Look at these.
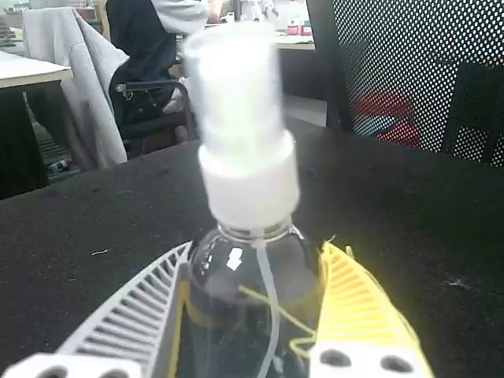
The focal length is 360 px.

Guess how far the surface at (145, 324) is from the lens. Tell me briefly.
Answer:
Roughly 3.5 inches from the viewpoint.
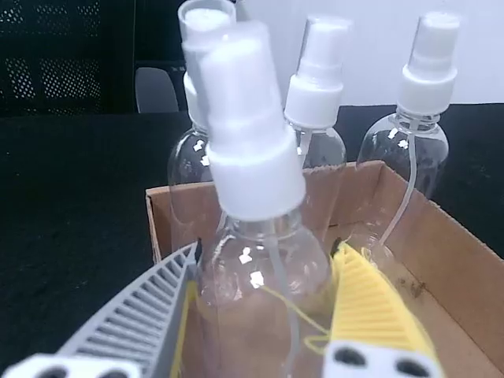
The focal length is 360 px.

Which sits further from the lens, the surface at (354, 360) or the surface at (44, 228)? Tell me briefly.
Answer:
Farther: the surface at (44, 228)
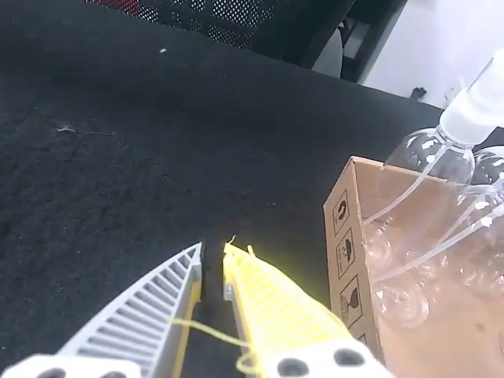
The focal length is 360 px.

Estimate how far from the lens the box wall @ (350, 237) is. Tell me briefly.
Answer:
The depth is 8.2 inches.
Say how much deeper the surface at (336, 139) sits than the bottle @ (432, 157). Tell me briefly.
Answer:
5.5 inches more distance.
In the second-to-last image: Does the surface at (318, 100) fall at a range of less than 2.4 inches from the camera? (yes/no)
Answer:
no
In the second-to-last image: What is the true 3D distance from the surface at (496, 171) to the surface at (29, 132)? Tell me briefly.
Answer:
It comes to 18.5 inches.
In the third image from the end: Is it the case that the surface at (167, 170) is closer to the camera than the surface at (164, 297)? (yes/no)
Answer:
no
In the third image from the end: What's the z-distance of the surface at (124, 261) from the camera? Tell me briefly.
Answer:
The camera is 9.8 inches from the surface at (124, 261).
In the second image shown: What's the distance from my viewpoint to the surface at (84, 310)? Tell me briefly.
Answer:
It's roughly 7.9 inches from the lens.
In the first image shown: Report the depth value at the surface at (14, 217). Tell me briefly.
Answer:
Looks like 11.9 inches.
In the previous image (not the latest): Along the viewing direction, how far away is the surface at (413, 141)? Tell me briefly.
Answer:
Roughly 6.5 inches from the viewpoint.
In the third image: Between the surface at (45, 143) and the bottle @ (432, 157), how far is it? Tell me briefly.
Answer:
Estimated: 9.7 inches.
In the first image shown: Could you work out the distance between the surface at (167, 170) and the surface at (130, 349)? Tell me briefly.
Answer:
roughly 11.8 inches
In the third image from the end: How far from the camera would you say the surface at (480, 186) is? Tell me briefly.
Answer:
Approximately 12.8 inches.
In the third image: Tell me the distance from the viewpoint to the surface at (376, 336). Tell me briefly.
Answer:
Around 6.0 inches.
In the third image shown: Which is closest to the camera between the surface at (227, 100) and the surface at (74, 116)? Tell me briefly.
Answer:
The nearer one is the surface at (74, 116).
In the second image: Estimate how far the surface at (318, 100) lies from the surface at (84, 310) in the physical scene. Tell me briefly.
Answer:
Roughly 6.6 inches.
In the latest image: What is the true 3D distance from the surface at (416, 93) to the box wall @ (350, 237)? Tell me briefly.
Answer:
Around 66.0 inches.
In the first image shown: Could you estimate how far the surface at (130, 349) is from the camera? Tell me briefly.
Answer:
I'd say 3.2 inches.
